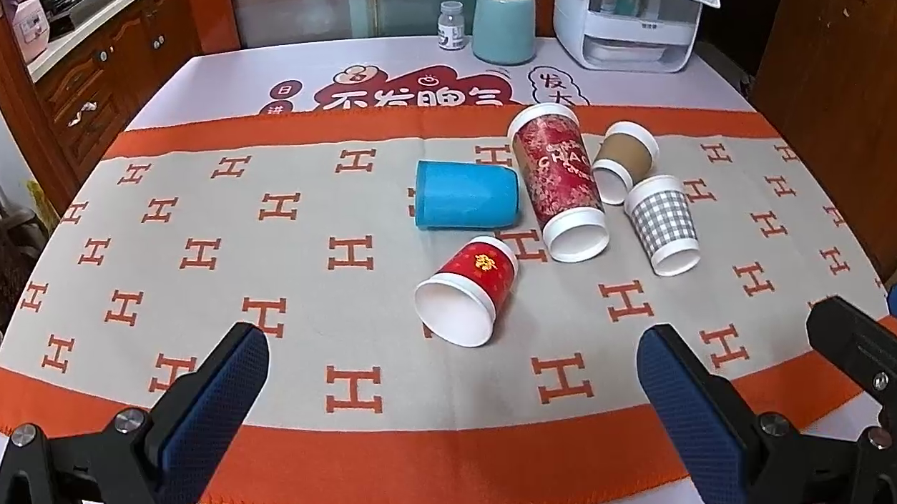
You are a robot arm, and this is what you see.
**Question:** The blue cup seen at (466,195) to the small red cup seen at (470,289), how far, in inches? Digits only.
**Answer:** 4.9

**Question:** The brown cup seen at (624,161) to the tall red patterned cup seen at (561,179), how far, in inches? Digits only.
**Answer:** 4.0

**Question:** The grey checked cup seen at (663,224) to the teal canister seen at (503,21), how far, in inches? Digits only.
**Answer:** 18.0

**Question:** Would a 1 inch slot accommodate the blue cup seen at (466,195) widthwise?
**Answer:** no

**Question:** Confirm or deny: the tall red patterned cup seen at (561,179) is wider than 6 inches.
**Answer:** no

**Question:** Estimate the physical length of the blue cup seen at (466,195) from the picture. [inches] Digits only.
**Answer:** 4.1

